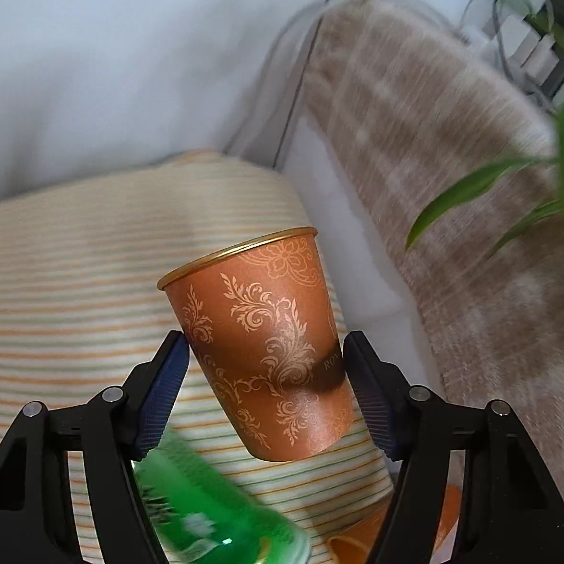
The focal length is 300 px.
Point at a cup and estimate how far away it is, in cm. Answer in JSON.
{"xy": [252, 305], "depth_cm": 9.0}
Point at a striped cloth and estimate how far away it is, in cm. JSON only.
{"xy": [36, 298], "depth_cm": 17.2}
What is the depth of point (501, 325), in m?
0.109
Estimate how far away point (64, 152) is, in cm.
24.7
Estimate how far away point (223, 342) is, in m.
0.092
